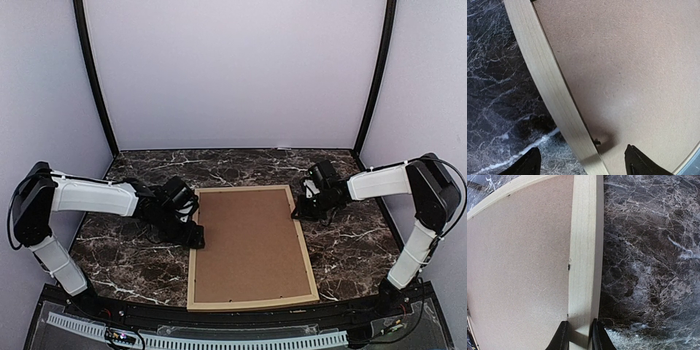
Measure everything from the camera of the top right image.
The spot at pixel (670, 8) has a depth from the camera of 10.2 cm.
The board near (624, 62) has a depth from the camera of 9.5 cm.
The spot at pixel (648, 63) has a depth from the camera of 10.2 cm.
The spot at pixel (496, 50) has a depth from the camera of 8.8 cm.
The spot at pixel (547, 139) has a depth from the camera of 11.1 cm.
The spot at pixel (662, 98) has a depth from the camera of 11.3 cm.
